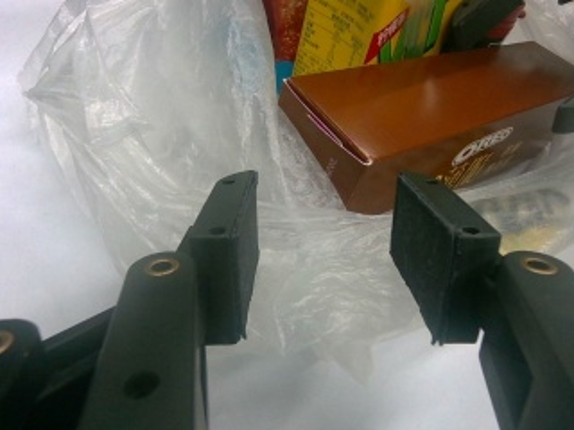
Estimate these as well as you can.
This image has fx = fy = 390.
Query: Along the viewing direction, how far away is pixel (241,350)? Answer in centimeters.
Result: 13.2
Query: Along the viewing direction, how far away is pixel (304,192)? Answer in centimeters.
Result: 14.6
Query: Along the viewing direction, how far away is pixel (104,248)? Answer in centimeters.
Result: 14.5
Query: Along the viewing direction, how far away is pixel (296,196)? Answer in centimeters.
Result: 14.7
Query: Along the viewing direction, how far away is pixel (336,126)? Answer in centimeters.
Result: 13.3
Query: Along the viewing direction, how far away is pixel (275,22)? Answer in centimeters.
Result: 20.7
